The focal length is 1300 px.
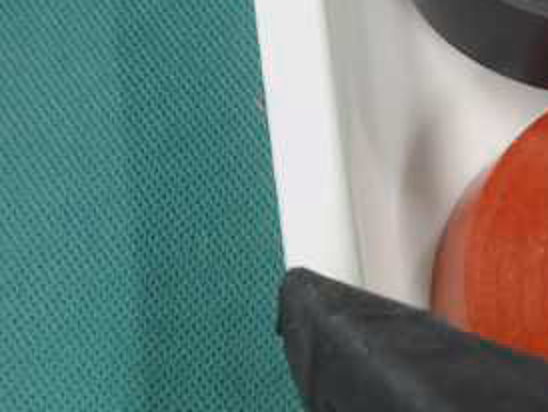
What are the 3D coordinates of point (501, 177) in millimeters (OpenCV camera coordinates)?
(37, -5, 217)

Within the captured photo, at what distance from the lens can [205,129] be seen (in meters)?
0.233

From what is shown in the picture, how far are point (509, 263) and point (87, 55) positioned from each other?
0.270 feet

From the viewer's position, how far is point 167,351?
220mm

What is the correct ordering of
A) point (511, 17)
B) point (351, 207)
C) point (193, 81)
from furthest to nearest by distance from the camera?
1. point (193, 81)
2. point (511, 17)
3. point (351, 207)

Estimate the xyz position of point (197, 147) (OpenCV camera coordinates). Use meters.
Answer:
(-0.014, -0.011, 0.232)

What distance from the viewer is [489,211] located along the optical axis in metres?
0.215

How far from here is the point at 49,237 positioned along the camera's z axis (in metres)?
0.223

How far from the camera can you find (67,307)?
22.0 centimetres

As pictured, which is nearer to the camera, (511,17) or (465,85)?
(511,17)

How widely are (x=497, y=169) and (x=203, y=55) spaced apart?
5.7 centimetres

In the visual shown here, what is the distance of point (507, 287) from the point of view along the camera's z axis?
21.2cm

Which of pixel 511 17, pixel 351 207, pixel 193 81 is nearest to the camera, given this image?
pixel 351 207

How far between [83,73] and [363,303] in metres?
0.111

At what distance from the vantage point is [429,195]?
0.769 feet

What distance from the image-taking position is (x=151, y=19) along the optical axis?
238mm

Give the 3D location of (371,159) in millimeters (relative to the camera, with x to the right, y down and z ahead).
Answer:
(17, -8, 235)

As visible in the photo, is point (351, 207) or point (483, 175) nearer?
point (351, 207)

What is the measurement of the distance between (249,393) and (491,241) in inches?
1.85

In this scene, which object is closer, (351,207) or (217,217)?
(351,207)

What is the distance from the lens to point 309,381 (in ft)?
0.467

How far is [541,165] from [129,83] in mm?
72

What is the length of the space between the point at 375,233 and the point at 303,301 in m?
0.089
